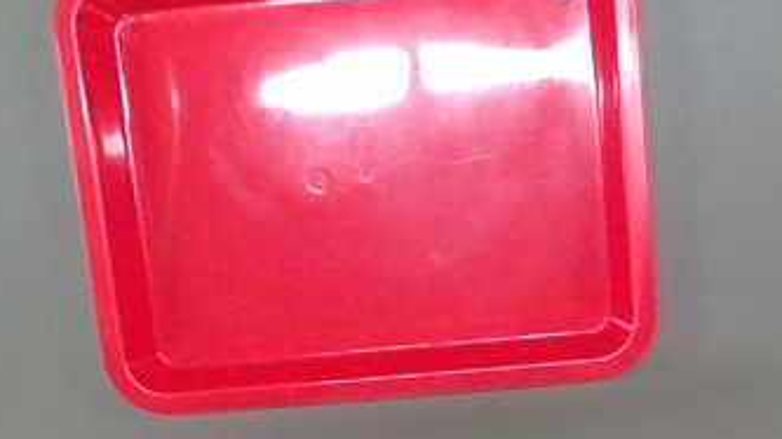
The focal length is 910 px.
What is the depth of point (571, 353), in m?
0.55
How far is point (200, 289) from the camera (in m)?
0.56
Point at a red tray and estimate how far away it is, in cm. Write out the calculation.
Position in the image: (358, 158)
Edge pixels: (79, 190), (646, 144)
Span in pixels = √((646 − 79)² + (190 − 144)²) = 569 px
True span ≈ 33.1 cm
Distance = focal length × true span / span in pixels = 910 × 33.1 / 569 = 52.9 cm
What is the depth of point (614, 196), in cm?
54.3
